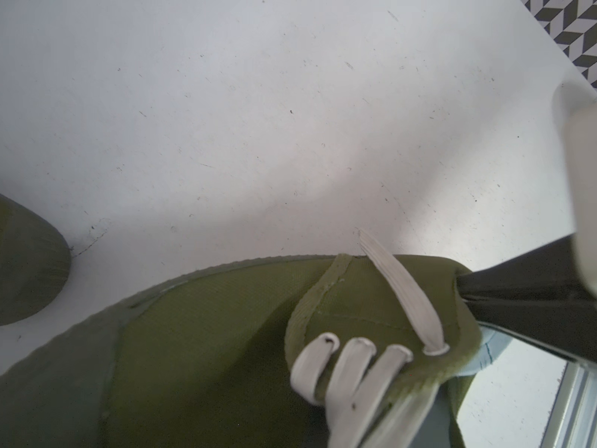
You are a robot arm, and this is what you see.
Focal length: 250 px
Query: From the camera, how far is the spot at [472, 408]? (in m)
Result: 0.209 m
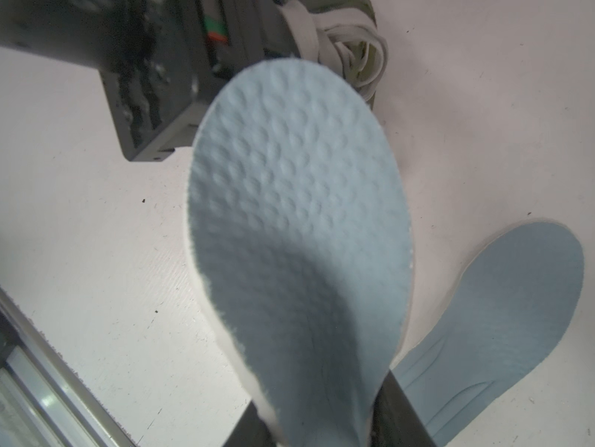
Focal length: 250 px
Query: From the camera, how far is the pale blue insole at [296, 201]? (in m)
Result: 0.063 m
